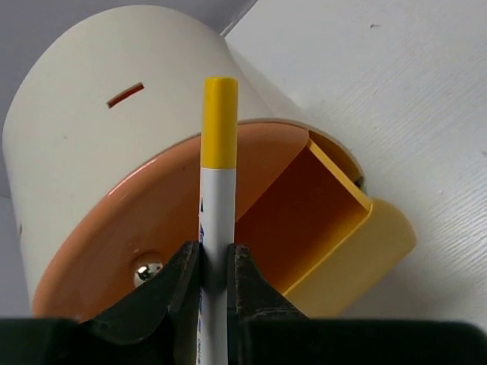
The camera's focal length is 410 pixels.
[request] I need the length of the yellow cap at [221, 89]. Use a full sentence.
[reply] At full length, the yellow cap at [221, 89] measures close to 3.0cm.
[request] Let me know whether the yellow cap at [221, 89] exceeds 3cm in width.
[reply] No
